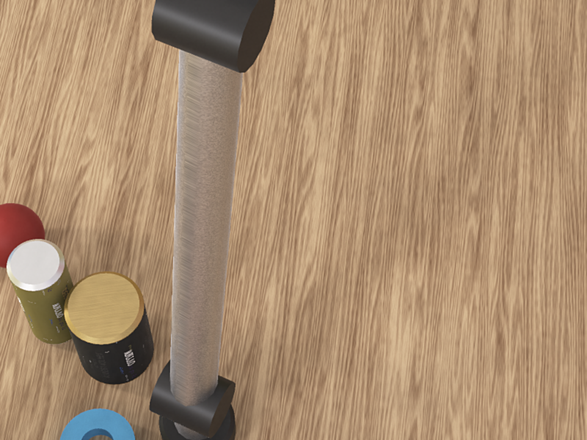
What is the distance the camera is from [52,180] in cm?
139.6

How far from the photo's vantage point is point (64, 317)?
1259 millimetres

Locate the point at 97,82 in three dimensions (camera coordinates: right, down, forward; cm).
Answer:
(-21.8, -15.3, 145.6)

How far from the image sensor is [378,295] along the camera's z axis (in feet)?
4.377

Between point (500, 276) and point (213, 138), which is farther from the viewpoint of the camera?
point (500, 276)

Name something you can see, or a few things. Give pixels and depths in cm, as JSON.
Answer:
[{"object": "ball", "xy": [17, 228], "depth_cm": 129.7}]

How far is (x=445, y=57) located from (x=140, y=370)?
50.0 cm

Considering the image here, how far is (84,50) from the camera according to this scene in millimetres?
1477

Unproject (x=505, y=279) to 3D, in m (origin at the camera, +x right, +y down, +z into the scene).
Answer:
(0.218, 0.061, 1.344)

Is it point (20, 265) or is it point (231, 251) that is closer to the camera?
point (20, 265)

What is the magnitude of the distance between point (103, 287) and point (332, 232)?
0.887 ft

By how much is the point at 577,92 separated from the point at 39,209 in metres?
0.601

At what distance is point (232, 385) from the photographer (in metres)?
1.178

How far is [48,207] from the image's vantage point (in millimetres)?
1381

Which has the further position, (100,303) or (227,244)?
(100,303)

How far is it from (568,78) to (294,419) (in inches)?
19.83

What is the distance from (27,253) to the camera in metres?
1.205

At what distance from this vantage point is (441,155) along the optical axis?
4.637 ft
